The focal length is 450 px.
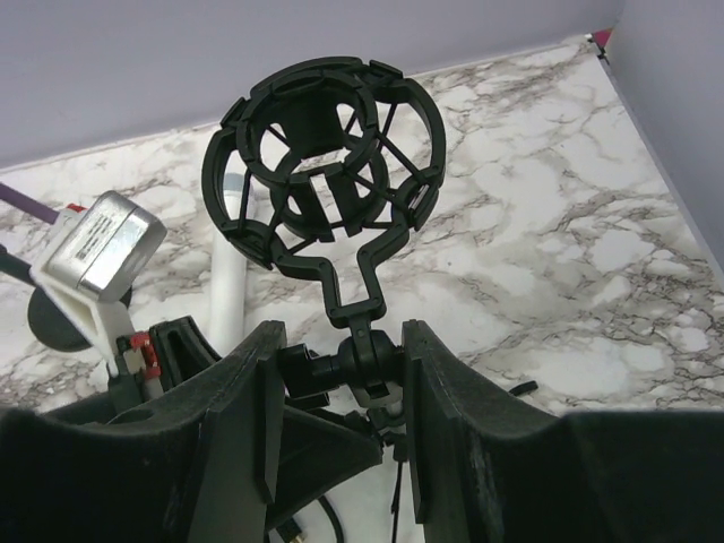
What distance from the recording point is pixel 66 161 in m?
0.571

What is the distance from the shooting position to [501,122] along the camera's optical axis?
0.496m

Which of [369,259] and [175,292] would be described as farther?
[175,292]

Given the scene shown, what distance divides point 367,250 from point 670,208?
40.9 cm

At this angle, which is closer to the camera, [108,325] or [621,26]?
[108,325]

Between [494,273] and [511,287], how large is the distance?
0.021m

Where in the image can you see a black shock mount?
(330, 190)

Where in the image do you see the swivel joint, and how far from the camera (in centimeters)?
(368,364), 13.0 centimeters

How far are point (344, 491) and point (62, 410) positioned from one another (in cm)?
24.0

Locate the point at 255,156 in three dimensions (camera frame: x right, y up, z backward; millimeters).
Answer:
(-40, 42, -159)

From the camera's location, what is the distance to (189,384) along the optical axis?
0.093 meters

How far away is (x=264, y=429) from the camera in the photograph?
114 mm

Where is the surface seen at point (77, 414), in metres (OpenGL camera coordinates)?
(-0.123, -0.060, -0.188)

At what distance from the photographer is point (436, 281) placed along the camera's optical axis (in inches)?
16.90

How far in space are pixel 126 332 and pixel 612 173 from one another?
458 mm

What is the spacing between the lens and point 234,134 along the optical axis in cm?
16.9

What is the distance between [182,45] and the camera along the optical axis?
1.568ft

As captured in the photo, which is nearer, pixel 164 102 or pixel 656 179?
pixel 656 179

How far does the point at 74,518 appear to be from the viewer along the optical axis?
47 millimetres
